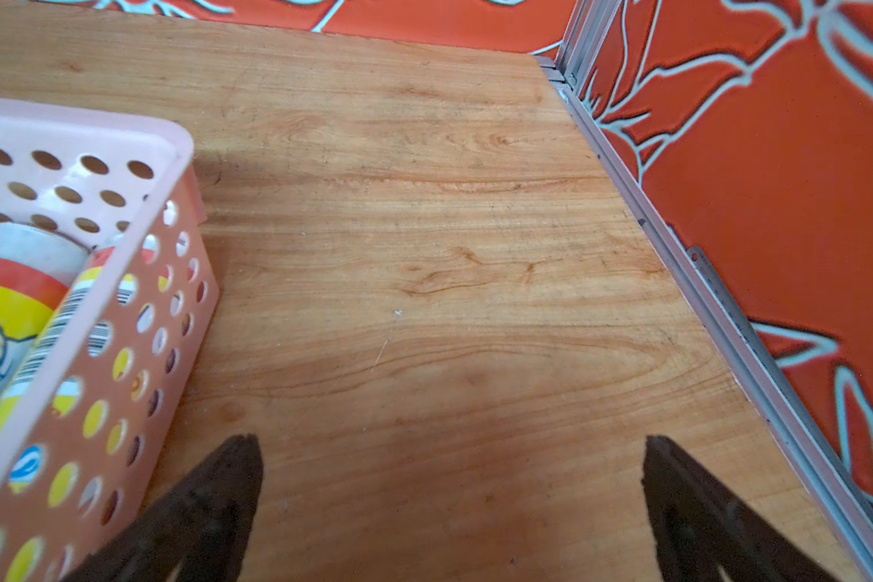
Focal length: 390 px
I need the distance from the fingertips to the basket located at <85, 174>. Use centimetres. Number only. 16.6
